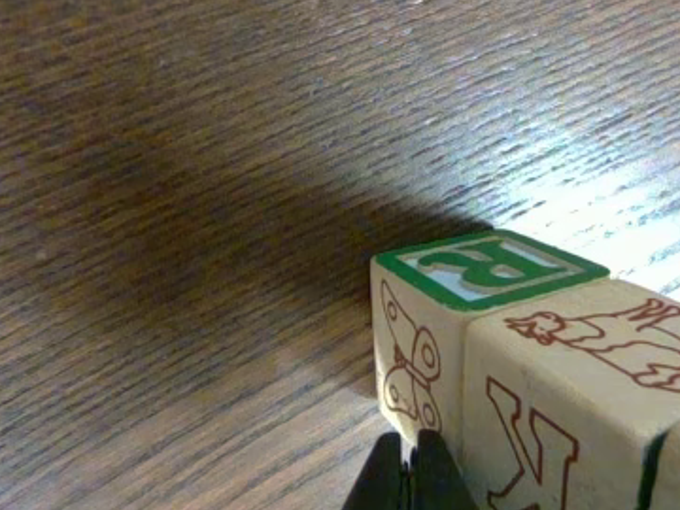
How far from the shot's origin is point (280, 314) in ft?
0.348

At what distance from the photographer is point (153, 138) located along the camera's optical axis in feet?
0.300

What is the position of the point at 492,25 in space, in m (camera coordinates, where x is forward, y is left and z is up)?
(0.107, -0.027, 0.041)

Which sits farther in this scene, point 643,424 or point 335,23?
point 335,23

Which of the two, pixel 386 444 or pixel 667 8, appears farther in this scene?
pixel 667 8

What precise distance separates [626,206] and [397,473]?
3.39 inches

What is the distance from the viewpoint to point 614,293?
85 mm

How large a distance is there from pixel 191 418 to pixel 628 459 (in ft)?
0.231

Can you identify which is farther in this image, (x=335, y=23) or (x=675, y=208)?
(x=675, y=208)

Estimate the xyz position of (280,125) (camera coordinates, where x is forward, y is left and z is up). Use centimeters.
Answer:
(9.8, 0.9, 2.0)

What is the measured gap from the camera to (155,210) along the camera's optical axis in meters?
0.094

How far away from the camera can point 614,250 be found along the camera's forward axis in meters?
0.133

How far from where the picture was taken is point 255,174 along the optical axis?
98 mm

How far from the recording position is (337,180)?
103mm

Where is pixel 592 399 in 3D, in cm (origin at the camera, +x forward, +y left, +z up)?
(6.4, -2.7, -1.6)

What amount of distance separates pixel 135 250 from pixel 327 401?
4.4 centimetres

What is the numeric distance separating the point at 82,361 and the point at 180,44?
49 mm

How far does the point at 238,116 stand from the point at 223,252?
0.021 meters

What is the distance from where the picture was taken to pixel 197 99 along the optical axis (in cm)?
9.2

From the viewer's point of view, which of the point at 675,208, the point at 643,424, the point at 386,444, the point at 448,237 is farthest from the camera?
the point at 675,208

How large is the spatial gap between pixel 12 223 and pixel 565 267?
8.1cm

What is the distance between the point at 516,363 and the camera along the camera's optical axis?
0.242 ft

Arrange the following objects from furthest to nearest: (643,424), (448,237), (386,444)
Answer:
1. (448,237)
2. (386,444)
3. (643,424)
